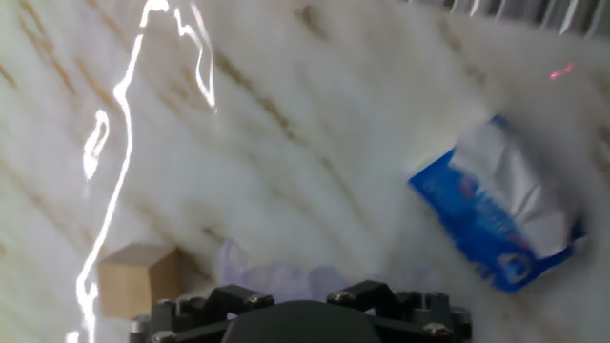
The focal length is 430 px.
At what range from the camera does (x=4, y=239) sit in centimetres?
37.2
